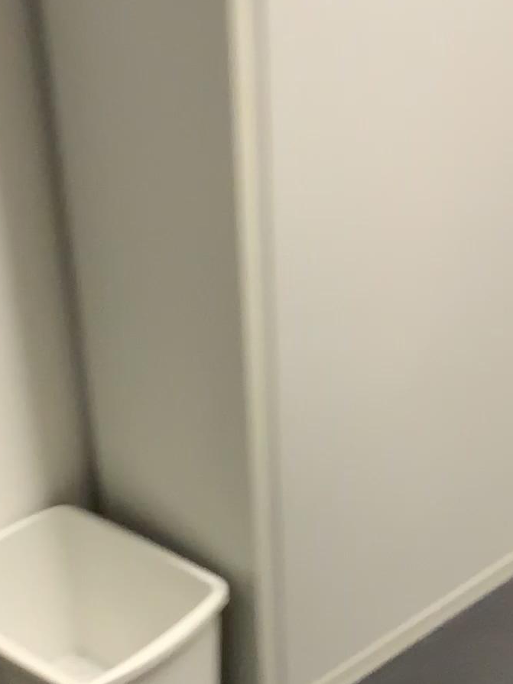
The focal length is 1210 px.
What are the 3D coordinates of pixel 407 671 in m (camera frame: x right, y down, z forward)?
(0.26, 0.58, 2.12)

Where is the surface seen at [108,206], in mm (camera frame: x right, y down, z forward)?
(-208, -191, 1713)

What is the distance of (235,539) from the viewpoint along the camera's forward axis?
1779 mm

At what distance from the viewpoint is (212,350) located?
1.66 meters

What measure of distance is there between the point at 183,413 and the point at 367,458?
14.7 inches

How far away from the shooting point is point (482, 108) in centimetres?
190

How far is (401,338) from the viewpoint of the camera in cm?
194

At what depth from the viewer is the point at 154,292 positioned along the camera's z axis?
5.58 feet

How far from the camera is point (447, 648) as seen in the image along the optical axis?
217 centimetres

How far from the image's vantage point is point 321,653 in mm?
2050

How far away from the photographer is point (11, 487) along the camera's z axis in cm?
204

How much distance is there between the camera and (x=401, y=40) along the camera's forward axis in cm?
172

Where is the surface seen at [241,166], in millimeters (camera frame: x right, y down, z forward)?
(-20, -222, 1555)
